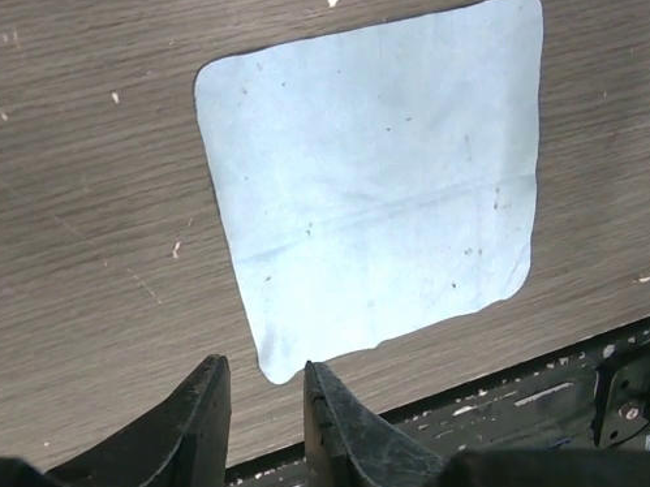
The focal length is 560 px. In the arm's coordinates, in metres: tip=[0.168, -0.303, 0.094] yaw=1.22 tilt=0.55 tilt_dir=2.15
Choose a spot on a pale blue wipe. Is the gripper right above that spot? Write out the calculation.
Pale blue wipe: at (367, 123)
Going straight down, the gripper lands at: (195, 265)
Error right in the picture ≈ 0.068 m
Error up in the picture ≈ 0.050 m
Picture right, in the arm's axes = (cos(yaw), sin(yaw)) = (cos(1.22), sin(1.22)) = (0.344, 0.939)
Picture up, in the arm's axes = (-sin(yaw), cos(yaw)) = (-0.939, 0.344)
Move = error right * picture right + error up * picture up = 0.068 * (0.344, 0.939) + 0.050 * (-0.939, 0.344) = (-0.024, 0.081) m
New position = tip + move = (0.168, -0.303) + (-0.024, 0.081) = (0.144, -0.222) m
Length of the move = sqrt((-0.024)^2 + 0.081^2) = 0.084 m
Lined up (within 0.02 m)? 0.084 >= 0.02, so no
